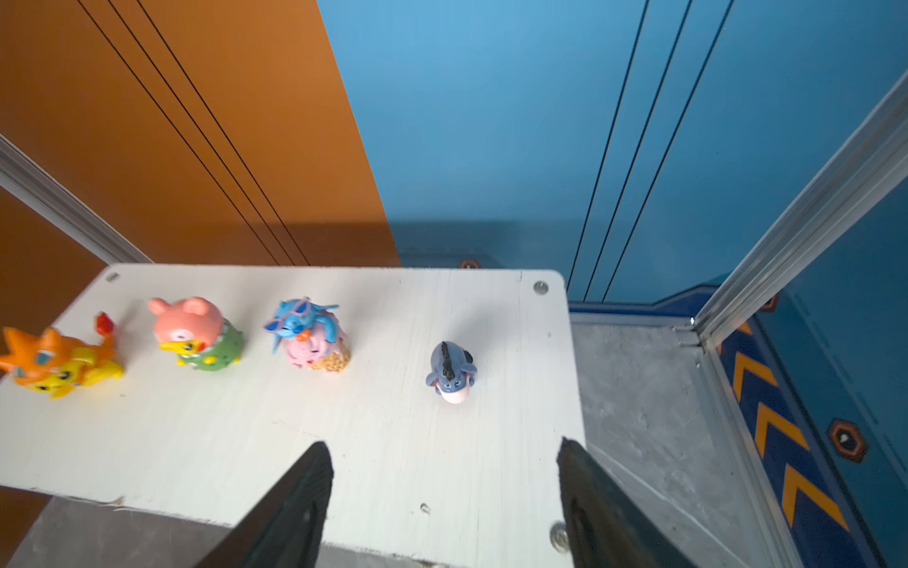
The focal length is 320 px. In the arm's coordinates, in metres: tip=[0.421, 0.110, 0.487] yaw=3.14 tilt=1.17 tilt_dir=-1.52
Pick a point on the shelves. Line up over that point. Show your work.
Shelves: pixel (196, 443)
Spot straight below the gripper: (471, 512)
Offset right in the picture ~ -0.199 m
Offset up in the picture ~ 0.041 m
Picture right, in the arm's axes = (cos(yaw), sin(yaw)) = (cos(3.14), sin(3.14)) = (-1.000, 0.002)
Picture up, in the arm's axes = (-sin(yaw), cos(yaw)) = (-0.002, -1.000)
Move = offset right * picture right + offset up * picture up = -0.199 * (-1.000, 0.002) + 0.041 * (-0.002, -1.000) = (0.199, -0.041) m
Goal = tip + move = (0.421, 0.110) + (0.199, -0.041) = (0.620, 0.069) m
Distance to move = sqrt(0.199**2 + (-0.041)**2) = 0.203 m
Already lined up (within 0.02 m)? 0.203 >= 0.02, so no
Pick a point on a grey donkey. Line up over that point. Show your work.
Grey donkey: pixel (452, 370)
Spot straight below the gripper: (471, 512)
Offset right in the picture ~ -0.006 m
Offset up in the picture ~ 0.064 m
Picture right, in the arm's axes = (cos(yaw), sin(yaw)) = (cos(3.14), sin(3.14)) = (-1.000, 0.002)
Picture up, in the arm's axes = (-sin(yaw), cos(yaw)) = (-0.002, -1.000)
Move = offset right * picture right + offset up * picture up = -0.006 * (-1.000, 0.002) + 0.064 * (-0.002, -1.000) = (0.006, -0.064) m
Goal = tip + move = (0.421, 0.110) + (0.006, -0.064) = (0.427, 0.046) m
Distance to move = sqrt(0.006**2 + (-0.064)**2) = 0.064 m
Already lined up (within 0.02 m)? 0.064 >= 0.02, so no
